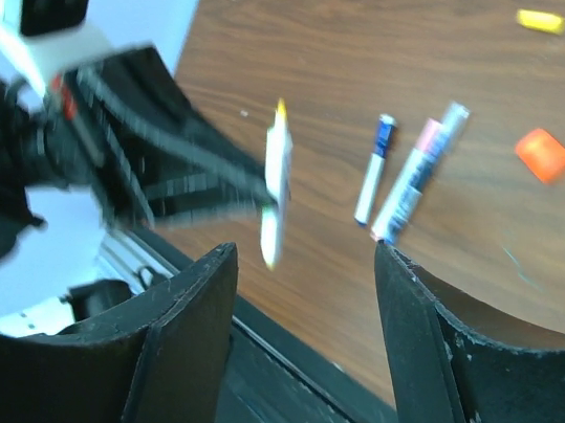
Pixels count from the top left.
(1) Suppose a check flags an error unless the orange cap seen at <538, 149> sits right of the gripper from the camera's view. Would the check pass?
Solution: Yes
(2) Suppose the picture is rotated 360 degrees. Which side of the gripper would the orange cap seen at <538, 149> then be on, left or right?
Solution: Right
